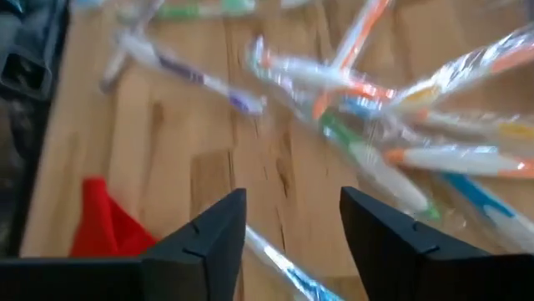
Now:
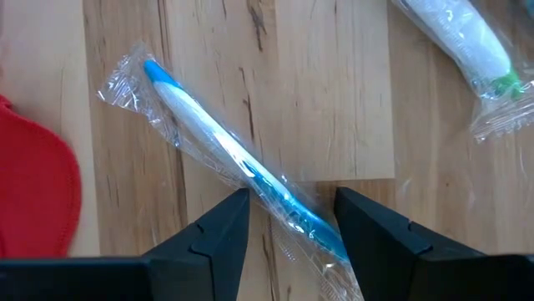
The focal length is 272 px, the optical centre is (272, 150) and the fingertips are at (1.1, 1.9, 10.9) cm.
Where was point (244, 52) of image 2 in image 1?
[277, 199]
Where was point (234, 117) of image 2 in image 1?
[272, 236]
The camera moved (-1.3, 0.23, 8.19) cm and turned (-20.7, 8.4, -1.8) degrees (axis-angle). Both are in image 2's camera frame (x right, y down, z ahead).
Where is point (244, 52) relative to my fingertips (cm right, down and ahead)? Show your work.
Same point in image 1: (277, 199)
Lens distortion: small
With the camera's turn undone = (277, 199) rotated by (20.7, -8.4, 1.8) degrees = (236, 99)
Parallax in y = 99 - 52 = 47 px
Pixels from centre = 99 - 150 = -51 px
Depth = (focal length * move down - pixels from centre * move ahead) / parallax = (272 * 0.23 - (-51) * 8.19) / 47 = (62.56 - (-417.69)) / 47 = 480.25 / 47 = 10.2 cm
Right of the camera = (x - centre x) * depth / focal length = (244 - 272) * 10.2 / 272 = -1.0 cm
Down from the camera = (y - centre y) * depth / focal length = (52 - 150) * 10.2 / 272 = -3.7 cm
Offset = (right, down, depth) - fingertips = (-1.0, -3.7, 10.2) - (1.1, 1.9, 10.9) = (-2.1, -5.6, -0.7) cm
Between the fingers? no
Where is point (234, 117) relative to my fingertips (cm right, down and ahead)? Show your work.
Same point in image 1: (272, 236)
Lens distortion: small
With the camera's turn undone = (272, 236) rotated by (20.7, -8.4, 1.8) degrees = (231, 135)
Parallax in y = 135 - 117 = 18 px
Pixels from centre = 135 - 150 = -15 px
Depth = (focal length * move down - pixels from centre * move ahead) / parallax = (272 * 0.23 - (-15) * 8.19) / 18 = (62.56 - (-122.85)) / 18 = 185.41 / 18 = 10.3 cm
Right of the camera = (x - centre x) * depth / focal length = (234 - 272) * 10.3 / 272 = -1.4 cm
Down from the camera = (y - centre y) * depth / focal length = (117 - 150) * 10.3 / 272 = -1.2 cm
Offset = (right, down, depth) - fingertips = (-1.4, -1.2, 10.3) - (1.1, 1.9, 10.9) = (-2.5, -3.1, -0.6) cm
Between the fingers? no
